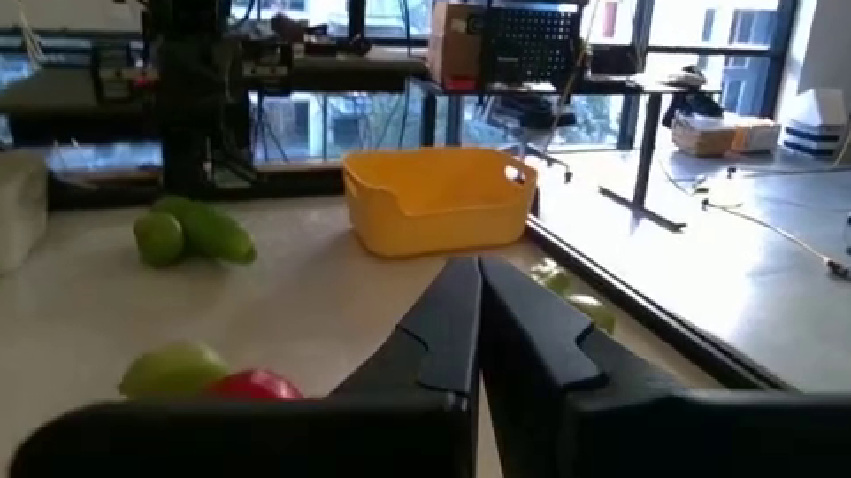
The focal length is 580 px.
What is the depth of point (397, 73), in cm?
113.4
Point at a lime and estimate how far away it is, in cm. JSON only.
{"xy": [160, 234], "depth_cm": 53.0}
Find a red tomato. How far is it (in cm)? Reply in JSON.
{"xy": [257, 383], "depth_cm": 29.9}
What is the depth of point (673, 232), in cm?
312.7
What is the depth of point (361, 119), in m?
3.635
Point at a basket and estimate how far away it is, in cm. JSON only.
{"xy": [466, 211], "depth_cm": 59.1}
